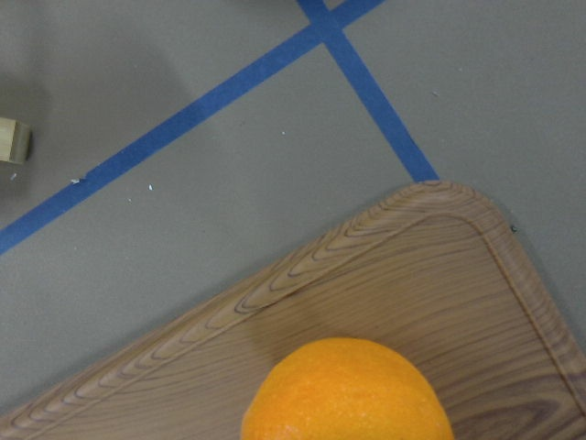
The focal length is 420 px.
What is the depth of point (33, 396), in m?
0.199
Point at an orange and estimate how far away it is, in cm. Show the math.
Location: (346, 389)
Opposite edges: (259, 388), (433, 388)
Size in the image = 433 − 259 = 174 px
Actual size ≈ 6.1 cm
Depth = focal length × actual size ÷ size in the image = 420 × 6.1 ÷ 174 = 14.7 cm
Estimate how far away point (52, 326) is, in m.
0.199
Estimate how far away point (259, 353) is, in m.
0.180
